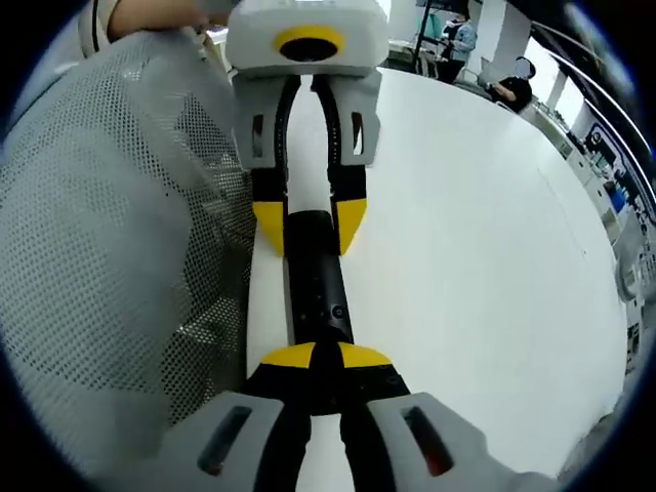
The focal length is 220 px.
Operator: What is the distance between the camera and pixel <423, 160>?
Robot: 24 centimeters
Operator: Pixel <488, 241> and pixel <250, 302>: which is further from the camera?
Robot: pixel <488, 241>
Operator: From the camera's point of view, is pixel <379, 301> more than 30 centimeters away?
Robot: no
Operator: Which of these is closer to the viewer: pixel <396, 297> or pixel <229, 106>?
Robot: pixel <396, 297>
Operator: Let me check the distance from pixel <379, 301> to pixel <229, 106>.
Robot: 26 centimeters
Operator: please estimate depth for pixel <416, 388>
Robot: 12 centimeters
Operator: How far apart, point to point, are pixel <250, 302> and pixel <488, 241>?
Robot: 24 centimeters
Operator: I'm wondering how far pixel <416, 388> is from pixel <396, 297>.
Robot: 7 centimeters
